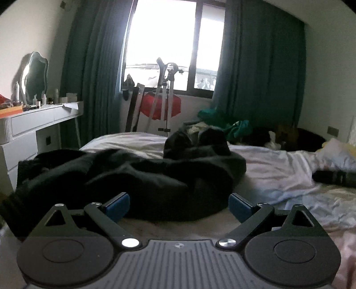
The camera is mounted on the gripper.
**Question:** What distance separates pixel (x=206, y=89) from the camera?
A. 1.0m
B. 2.0m
**Answer:** B.

**Question:** Depth to pixel (x=91, y=67), please.
A. 1.6m
B. 2.4m
**Answer:** A.

**Question:** Give me the depth of the bed at (x=278, y=169).
A. 1.1m
B. 0.7m
**Answer:** B.

**Question:** please estimate depth for pixel (x=228, y=89)
A. 1.8m
B. 0.9m
**Answer:** A.

**Question:** Could you work out the distance between the bed at (x=278, y=169) and pixel (x=228, y=89)?
A. 1.4m
B. 0.7m
C. 0.3m
**Answer:** A.

**Question:** the camera and pixel (x=87, y=140) less than 1.1m apart?
A. Yes
B. No
**Answer:** B.

**Question:** Guess how far pixel (x=101, y=67) is from the lens.
A. 1.6m
B. 6.8m
C. 0.8m
D. 3.3m
**Answer:** A.

**Question:** Quick one: depth of pixel (x=320, y=118)?
A. 1.4m
B. 3.0m
C. 6.1m
**Answer:** A.

